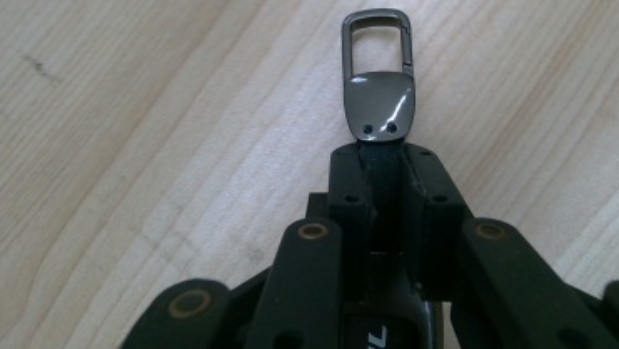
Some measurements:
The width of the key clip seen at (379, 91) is 2 cm.
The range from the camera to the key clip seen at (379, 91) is 9 cm.
